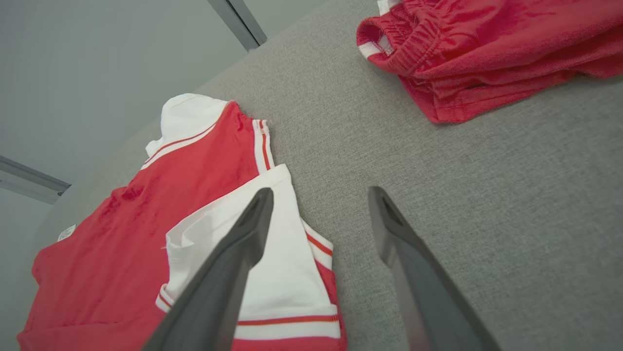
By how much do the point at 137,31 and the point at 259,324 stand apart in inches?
31.39

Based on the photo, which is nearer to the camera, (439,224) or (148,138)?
(439,224)

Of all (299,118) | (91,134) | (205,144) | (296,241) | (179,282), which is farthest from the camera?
(91,134)

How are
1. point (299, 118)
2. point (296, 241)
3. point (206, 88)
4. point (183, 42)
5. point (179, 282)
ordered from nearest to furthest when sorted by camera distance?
point (296, 241), point (179, 282), point (299, 118), point (206, 88), point (183, 42)

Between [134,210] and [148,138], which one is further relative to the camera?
[148,138]

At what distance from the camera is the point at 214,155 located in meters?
0.255

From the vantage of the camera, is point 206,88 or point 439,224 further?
point 206,88

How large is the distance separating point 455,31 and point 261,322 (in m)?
0.225

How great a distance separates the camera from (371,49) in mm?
213

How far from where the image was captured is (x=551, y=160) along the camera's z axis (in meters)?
0.131

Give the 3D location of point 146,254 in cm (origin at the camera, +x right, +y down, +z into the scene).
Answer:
(-17.1, 8.3, 24.5)

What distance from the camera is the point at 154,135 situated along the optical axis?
0.395 meters

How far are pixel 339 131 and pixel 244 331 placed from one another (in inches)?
6.47

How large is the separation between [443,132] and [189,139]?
27.4 centimetres

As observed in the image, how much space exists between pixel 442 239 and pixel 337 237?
0.216 feet

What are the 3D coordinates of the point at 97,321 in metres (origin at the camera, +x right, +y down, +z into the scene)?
(-0.224, 0.153, 0.239)

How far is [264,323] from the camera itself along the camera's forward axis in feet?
0.506

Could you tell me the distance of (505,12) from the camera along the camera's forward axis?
148 mm

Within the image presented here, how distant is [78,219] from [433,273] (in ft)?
1.727

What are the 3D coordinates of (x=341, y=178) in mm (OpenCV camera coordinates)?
(24, 3, 185)

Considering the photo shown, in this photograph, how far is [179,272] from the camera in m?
0.194

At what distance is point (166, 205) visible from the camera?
0.261 m

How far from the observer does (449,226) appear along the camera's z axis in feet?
0.466
